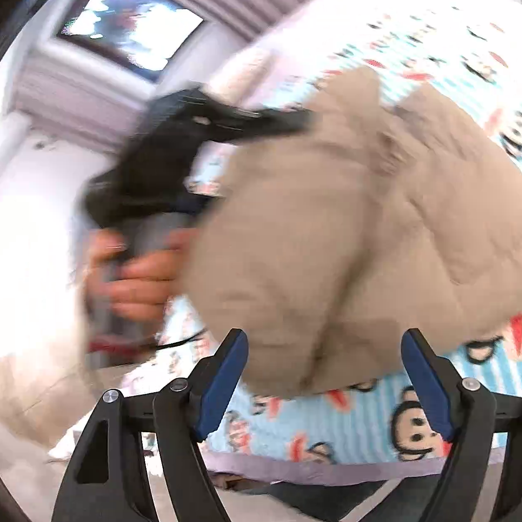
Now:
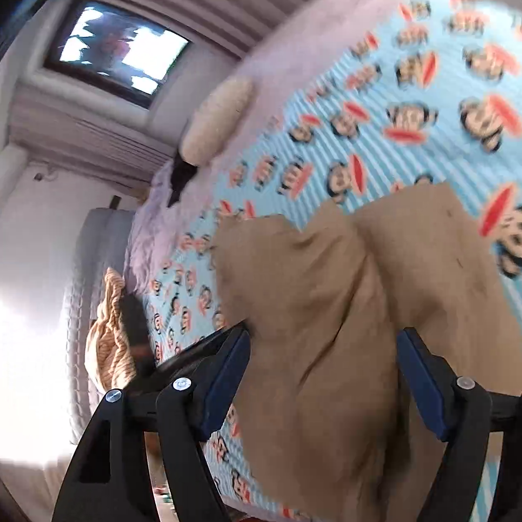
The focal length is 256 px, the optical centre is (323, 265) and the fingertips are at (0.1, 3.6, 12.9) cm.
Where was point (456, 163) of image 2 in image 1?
[462, 89]
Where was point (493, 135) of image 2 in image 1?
[490, 73]
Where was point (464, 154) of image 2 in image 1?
[467, 84]
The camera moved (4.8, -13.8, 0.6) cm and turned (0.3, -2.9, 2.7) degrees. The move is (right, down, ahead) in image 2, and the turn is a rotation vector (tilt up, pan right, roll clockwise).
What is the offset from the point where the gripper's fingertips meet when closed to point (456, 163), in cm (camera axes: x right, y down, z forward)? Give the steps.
Match in image 1: (462, 89)
Lens distortion: too large to triangulate
Estimated depth ~ 23.9 cm
Right of the camera ~ 14.8 cm
Down from the camera ~ -11.3 cm
Offset = (right, down, depth) - fingertips = (14.8, -11.3, 23.9) - (0.1, 3.6, 12.9) = (14.7, -14.9, 11.0) cm
Would the fingertips close on that exact spot? no
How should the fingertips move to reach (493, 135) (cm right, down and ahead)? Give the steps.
Match in image 1: (490, 73)
Lens distortion: too large to triangulate
Estimated depth ~ 20.6 cm
Right of the camera ~ 18.5 cm
Down from the camera ~ -14.2 cm
Offset = (right, down, depth) - fingertips = (18.5, -14.2, 20.6) - (0.1, 3.6, 12.9) = (18.4, -17.8, 7.7) cm
Would the fingertips close on that exact spot? no
